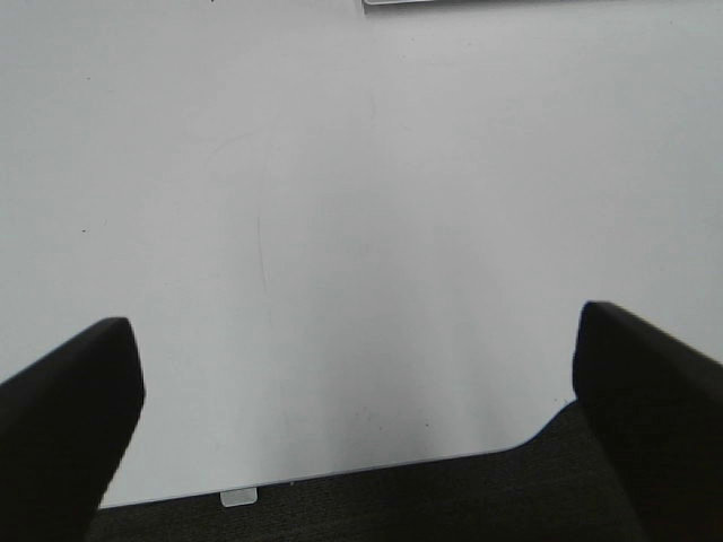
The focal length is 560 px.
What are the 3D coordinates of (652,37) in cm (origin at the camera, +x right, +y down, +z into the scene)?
(24.4, -17.4, 46.9)

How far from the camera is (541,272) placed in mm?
377

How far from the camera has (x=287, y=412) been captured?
13.08 inches

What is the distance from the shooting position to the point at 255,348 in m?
0.347

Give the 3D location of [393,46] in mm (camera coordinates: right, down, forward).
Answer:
(28, -162, 455)

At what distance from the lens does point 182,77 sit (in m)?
0.433

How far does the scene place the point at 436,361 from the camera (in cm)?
34.9

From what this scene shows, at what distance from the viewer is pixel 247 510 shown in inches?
12.59

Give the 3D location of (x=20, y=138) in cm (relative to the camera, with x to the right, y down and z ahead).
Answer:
(-24.3, -7.8, 40.4)

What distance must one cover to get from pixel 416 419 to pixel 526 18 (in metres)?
0.344

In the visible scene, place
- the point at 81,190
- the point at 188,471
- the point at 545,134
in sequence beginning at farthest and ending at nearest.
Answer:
1. the point at 545,134
2. the point at 81,190
3. the point at 188,471

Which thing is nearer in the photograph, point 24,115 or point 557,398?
point 557,398

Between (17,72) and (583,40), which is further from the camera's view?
(583,40)

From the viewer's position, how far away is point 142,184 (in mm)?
392

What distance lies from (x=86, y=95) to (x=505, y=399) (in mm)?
368

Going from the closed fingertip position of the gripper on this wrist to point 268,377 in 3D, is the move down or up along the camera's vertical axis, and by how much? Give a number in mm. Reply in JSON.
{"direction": "down", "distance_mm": 48}

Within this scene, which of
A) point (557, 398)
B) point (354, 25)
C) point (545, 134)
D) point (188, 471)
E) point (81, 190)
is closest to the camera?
point (188, 471)

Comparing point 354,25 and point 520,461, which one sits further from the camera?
point 354,25

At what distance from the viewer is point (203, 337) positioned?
34.9 cm

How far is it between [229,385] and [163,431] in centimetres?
4.4

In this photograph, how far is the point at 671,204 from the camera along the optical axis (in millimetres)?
403

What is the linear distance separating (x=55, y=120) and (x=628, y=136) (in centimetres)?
42.6

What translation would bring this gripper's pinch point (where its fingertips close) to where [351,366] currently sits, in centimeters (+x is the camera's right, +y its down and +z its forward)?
(-0.5, 4.3, 22.5)

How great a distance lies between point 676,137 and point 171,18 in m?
0.408

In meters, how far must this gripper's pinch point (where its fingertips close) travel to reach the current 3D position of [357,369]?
0.228

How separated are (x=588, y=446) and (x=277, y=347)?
19.4 cm

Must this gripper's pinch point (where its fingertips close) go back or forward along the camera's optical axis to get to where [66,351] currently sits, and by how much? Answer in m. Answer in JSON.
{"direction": "back", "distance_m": 0.022}
